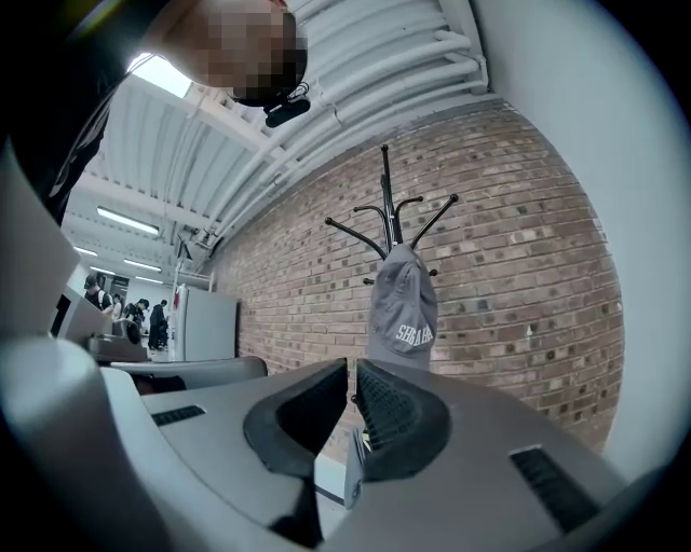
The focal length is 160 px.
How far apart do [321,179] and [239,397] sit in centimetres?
145.6

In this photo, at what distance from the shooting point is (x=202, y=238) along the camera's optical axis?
214.4 centimetres

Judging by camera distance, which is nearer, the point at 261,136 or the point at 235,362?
the point at 235,362

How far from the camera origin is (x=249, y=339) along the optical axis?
134.0 cm

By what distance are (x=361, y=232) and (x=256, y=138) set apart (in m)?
1.398

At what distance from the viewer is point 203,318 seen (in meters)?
1.191

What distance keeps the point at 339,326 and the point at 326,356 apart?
19.6cm

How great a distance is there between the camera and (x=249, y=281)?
152.2 centimetres

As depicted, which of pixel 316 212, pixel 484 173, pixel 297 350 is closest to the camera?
pixel 484 173

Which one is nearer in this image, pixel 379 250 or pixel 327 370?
pixel 327 370

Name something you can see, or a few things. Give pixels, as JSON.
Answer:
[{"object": "distant standing people", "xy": [131, 314]}]

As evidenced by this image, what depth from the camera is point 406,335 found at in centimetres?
24.5

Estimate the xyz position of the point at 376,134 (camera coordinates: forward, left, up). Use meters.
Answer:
(1.003, -0.224, 1.103)

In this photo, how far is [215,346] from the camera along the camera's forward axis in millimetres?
1230

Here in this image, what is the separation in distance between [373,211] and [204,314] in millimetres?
1670

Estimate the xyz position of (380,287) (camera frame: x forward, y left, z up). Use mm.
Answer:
(291, -61, -19)

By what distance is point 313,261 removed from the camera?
3.415ft

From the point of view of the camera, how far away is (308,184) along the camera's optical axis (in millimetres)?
1299
